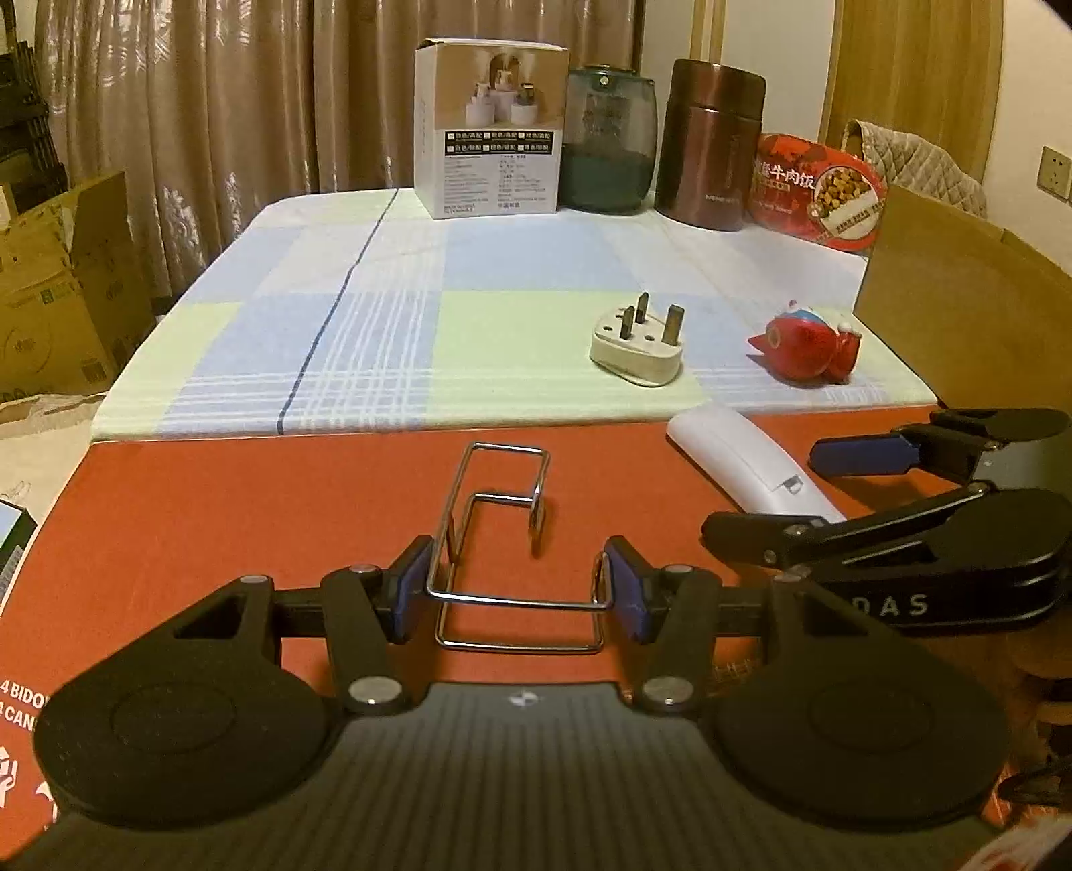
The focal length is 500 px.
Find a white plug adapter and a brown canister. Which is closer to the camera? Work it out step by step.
White plug adapter: at (638, 346), depth ≈ 26.0 cm
Brown canister: at (712, 125), depth ≈ 43.9 cm
Depths: 26.0 < 43.9
Answer: white plug adapter
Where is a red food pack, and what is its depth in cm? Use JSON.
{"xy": [813, 191], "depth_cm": 50.1}
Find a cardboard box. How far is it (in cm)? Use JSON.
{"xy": [486, 155], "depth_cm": 43.2}
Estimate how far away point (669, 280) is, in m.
0.380
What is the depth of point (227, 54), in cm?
89.2
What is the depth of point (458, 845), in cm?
3.6
